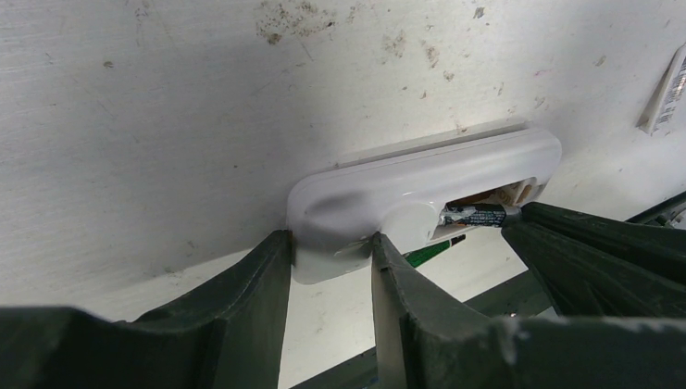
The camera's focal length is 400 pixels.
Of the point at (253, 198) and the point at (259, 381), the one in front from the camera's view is the point at (259, 381).
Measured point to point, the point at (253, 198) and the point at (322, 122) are three centimetres apart.
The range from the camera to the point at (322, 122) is thirteen centimetres.
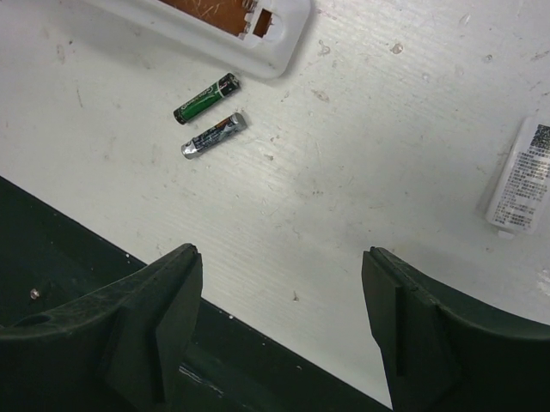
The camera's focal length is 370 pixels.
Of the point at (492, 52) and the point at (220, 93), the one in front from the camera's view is the point at (492, 52).
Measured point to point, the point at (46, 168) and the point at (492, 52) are twenty-nine centimetres apart.
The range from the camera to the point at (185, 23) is twenty-one centimetres.
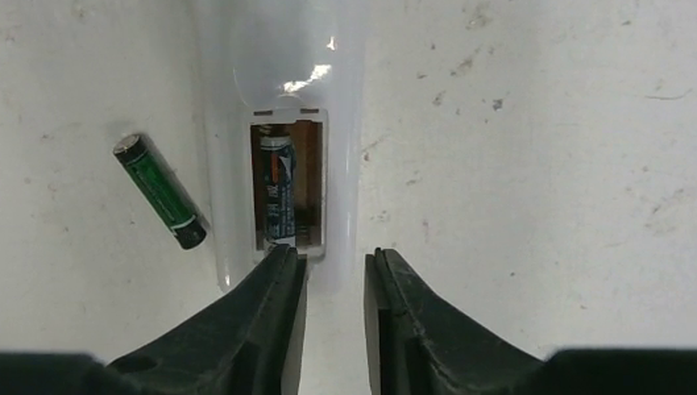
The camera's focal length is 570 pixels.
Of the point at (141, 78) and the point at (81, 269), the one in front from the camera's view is the point at (141, 78).
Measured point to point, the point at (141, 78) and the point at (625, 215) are twenty centimetres apart.
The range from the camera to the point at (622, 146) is twenty-two centimetres.
